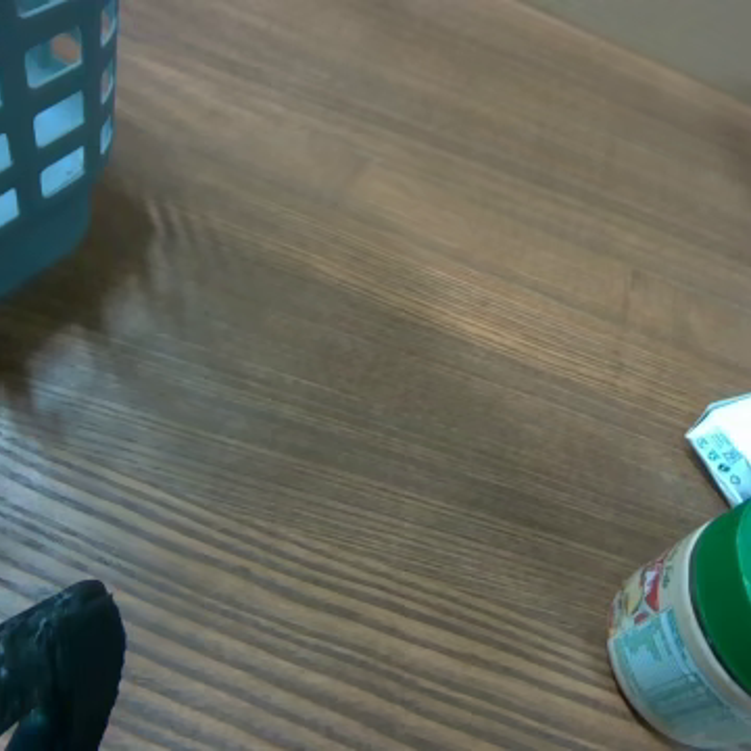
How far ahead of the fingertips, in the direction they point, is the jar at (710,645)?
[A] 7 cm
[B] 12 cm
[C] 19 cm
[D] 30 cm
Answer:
[A]
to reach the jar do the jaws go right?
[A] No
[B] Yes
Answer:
[B]
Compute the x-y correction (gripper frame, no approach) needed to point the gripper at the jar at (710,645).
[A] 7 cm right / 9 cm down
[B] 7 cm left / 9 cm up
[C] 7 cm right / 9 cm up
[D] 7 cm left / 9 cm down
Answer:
[A]
